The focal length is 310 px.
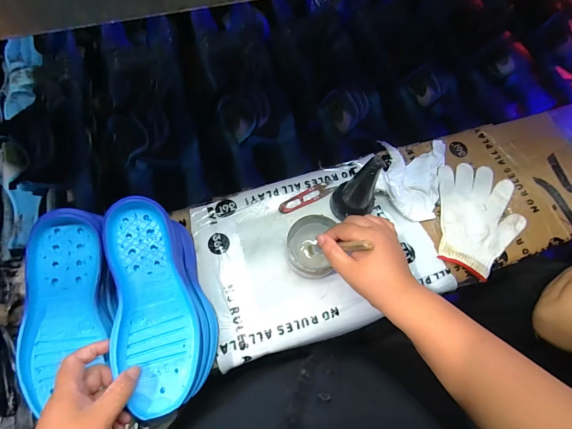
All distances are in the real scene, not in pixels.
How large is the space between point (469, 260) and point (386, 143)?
23.7 cm

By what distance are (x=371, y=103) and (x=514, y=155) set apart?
0.292 m

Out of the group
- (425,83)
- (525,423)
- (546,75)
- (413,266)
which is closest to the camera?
(525,423)

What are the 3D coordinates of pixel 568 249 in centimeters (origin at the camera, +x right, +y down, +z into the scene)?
(76.2, 9.4, 79.9)

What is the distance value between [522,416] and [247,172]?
1.604 feet

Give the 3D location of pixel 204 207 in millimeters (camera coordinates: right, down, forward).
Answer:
(-129, -12, 499)

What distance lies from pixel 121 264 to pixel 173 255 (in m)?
0.057

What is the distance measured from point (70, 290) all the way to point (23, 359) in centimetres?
8.2

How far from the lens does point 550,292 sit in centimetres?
43.9

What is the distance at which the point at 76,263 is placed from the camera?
14.86 inches

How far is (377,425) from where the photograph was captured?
0.270 m

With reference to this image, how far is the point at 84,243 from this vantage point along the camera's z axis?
38.2 cm

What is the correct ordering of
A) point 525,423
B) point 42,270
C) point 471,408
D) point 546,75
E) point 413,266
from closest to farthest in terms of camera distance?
point 525,423, point 471,408, point 42,270, point 413,266, point 546,75

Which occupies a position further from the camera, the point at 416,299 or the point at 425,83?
the point at 425,83

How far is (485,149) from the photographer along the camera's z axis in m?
0.568

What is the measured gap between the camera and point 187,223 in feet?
1.604

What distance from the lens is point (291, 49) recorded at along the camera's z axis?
27.41 inches

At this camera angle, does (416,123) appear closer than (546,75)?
Yes

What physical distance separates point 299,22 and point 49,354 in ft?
2.550

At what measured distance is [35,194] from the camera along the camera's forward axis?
0.569m

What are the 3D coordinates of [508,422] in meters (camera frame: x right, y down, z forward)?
(0.189, 0.177, 0.254)

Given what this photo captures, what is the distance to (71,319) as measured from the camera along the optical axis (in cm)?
37.5

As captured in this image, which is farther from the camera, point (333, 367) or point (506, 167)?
point (506, 167)
